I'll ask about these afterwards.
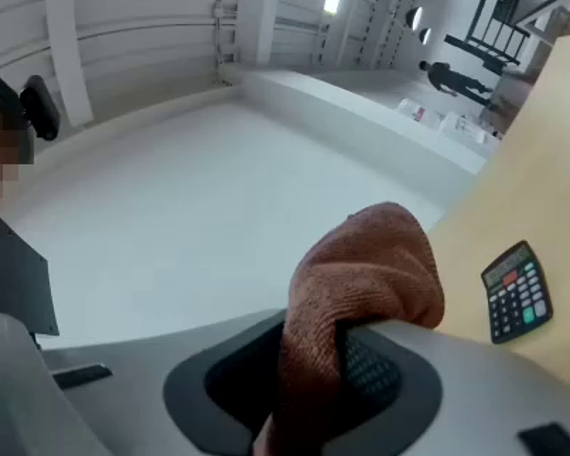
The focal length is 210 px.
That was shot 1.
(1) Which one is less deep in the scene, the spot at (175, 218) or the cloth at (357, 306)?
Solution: The cloth at (357, 306)
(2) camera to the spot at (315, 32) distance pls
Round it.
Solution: About 2.34 meters
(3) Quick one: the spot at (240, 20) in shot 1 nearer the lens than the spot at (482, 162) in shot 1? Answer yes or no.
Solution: No
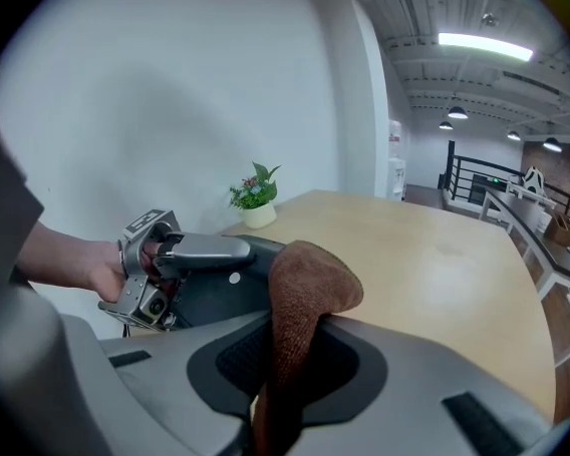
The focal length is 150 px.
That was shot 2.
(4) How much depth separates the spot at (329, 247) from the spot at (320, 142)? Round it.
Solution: About 0.51 meters
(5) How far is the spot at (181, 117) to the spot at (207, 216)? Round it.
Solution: About 0.36 meters
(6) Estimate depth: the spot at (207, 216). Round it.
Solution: About 0.54 meters
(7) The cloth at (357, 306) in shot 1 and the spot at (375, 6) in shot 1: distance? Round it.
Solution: About 5.42 meters
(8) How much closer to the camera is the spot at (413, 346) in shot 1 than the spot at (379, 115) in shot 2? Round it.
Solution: 0.85 meters
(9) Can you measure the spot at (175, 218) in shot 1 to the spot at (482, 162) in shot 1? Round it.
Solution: About 2.00 meters
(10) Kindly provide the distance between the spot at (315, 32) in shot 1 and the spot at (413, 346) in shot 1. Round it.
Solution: About 3.72 meters
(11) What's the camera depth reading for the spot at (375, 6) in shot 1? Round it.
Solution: About 2.66 meters
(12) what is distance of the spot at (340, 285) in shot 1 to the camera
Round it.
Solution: About 0.09 meters
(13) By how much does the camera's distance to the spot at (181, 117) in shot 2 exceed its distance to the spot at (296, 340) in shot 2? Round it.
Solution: About 0.32 meters
